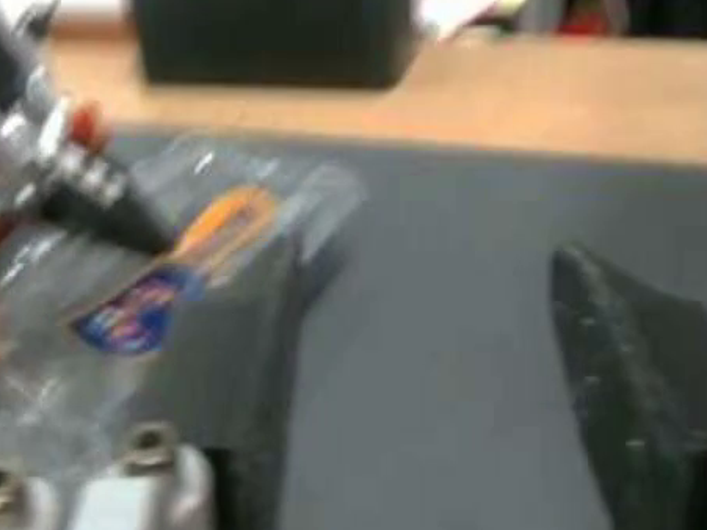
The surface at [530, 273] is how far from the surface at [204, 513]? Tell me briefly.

Measured point to point, the surface at [204, 513] and the surface at [530, 273] are 299 mm apart.

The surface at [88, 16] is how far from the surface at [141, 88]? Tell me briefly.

Measured point to point, the surface at [141, 88] and the surface at [88, 16] are 160 mm apart.

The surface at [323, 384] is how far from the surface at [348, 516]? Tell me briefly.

Measured point to point, the surface at [348, 516] and the surface at [323, 384] are 61 mm apart.

